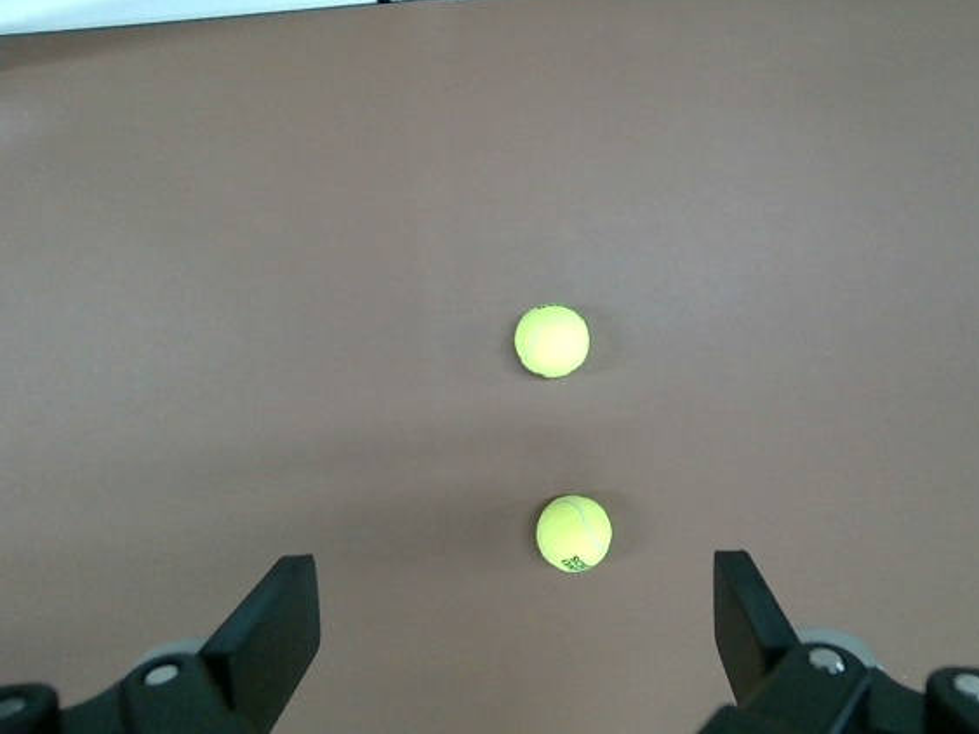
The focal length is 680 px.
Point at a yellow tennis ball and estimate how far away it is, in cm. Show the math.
Pixel: (574, 526)
Edges: (536, 533), (611, 533)
Size in pixels = 611 - 536 = 75 px
Real size ~ 6.7 cm
Depth = focal length * real size / size in pixels = 680 * 6.7 / 75 = 60.7 cm
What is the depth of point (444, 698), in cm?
64.1
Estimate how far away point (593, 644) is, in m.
0.643
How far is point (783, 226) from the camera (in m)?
0.652
